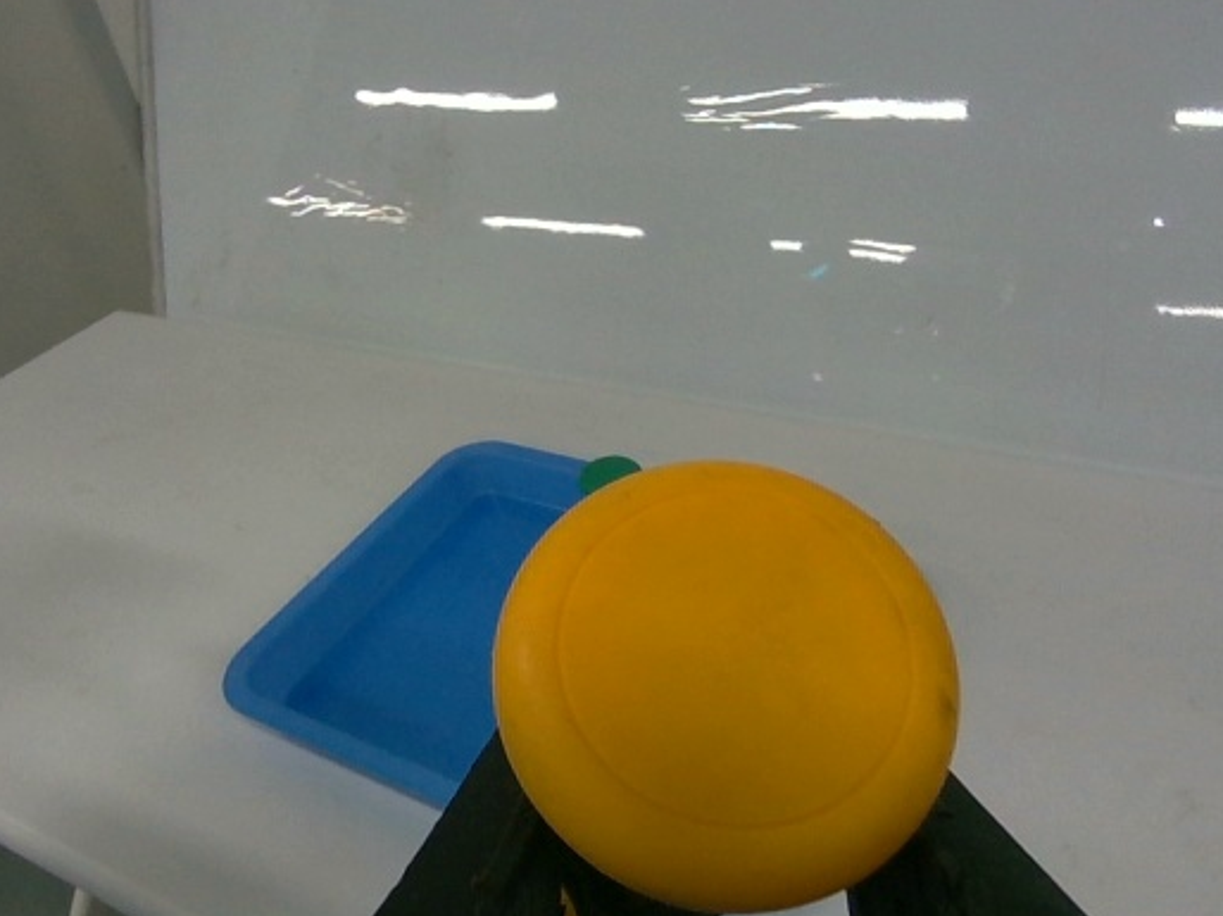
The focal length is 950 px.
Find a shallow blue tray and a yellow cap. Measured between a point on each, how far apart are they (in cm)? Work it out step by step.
Shallow blue tray: at (369, 672), depth ≈ 55.5 cm
Yellow cap: at (729, 686), depth ≈ 7.1 cm
Difference in the image plane ≈ 17.2 cm
Depth difference = 55.5 − 7.1 = 48.4 cm
Total distance = √(difference in the image plane² + depth difference²) = √(17.2² + 48.4²) = 51.4 cm
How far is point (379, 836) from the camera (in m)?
0.472
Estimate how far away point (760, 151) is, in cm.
68.5
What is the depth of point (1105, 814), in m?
0.436
